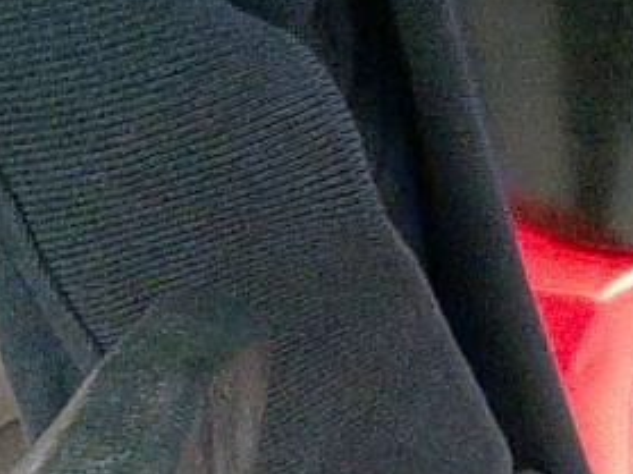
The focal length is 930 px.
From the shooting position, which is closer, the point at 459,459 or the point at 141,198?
the point at 141,198

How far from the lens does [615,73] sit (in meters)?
0.37

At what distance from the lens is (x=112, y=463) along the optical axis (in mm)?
66

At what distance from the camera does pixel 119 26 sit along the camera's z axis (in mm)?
104

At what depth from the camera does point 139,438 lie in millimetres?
68

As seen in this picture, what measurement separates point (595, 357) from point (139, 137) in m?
0.42

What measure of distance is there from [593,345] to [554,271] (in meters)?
0.05

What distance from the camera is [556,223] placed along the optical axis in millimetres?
481

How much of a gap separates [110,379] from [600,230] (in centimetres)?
42.4

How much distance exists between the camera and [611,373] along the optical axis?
496mm

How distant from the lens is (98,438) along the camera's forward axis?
0.07 m

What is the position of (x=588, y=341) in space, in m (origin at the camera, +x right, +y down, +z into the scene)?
(0.146, 0.056, 0.477)

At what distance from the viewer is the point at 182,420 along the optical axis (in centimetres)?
7.1

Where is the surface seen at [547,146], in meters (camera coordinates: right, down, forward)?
(0.111, -0.043, 0.434)

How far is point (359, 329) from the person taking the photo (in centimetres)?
11.9

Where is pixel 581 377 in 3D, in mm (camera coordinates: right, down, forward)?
(147, 78, 492)

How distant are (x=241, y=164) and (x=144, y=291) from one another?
0.060ft

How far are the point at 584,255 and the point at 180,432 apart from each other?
44.0cm
